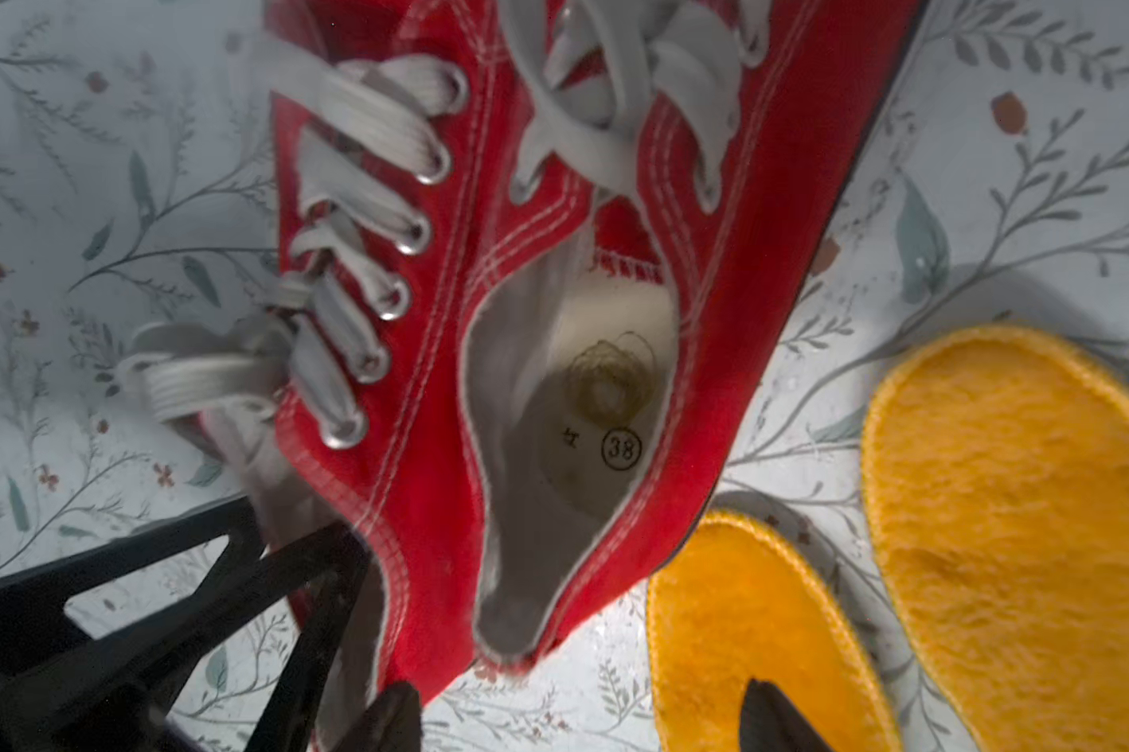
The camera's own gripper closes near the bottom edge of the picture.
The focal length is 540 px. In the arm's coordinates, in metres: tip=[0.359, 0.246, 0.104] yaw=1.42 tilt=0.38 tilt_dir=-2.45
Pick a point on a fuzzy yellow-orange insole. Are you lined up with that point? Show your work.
Fuzzy yellow-orange insole: at (1064, 561)
Going straight down, the gripper lands at: (644, 573)
Error right in the picture ≈ 0.109 m
Error up in the picture ≈ 0.001 m
Picture right, in the arm's axes = (cos(yaw), sin(yaw)) = (cos(1.42), sin(1.42)) = (0.150, 0.989)
Picture up, in the arm's axes = (-sin(yaw), cos(yaw)) = (-0.989, 0.150)
Move = error right × picture right + error up × picture up = 0.109 × (0.150, 0.989) + 0.001 × (-0.989, 0.150) = (0.015, 0.108) m
New position = tip + move = (0.359, 0.246) + (0.015, 0.108) = (0.374, 0.354) m
Distance to move = √(0.015² + 0.108²) = 0.109 m
Lined up (within 0.02 m)? 0.109 ≥ 0.02, so no
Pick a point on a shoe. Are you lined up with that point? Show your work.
Shoe: at (554, 220)
Going straight down, the gripper lands at: (644, 573)
Error right in the picture ≈ -0.012 m
Error up in the picture ≈ 0.080 m
Picture right, in the arm's axes = (cos(yaw), sin(yaw)) = (cos(1.42), sin(1.42)) = (0.150, 0.989)
Picture up, in the arm's axes = (-sin(yaw), cos(yaw)) = (-0.989, 0.150)
Move = error right × picture right + error up × picture up = -0.012 × (0.150, 0.989) + 0.080 × (-0.989, 0.150) = (-0.081, 0.000) m
New position = tip + move = (0.359, 0.246) + (-0.081, 0.000) = (0.278, 0.246) m
Distance to move = √((-0.081)² + 0.000²) = 0.081 m
Lined up (within 0.02 m)? 0.081 ≥ 0.02, so no
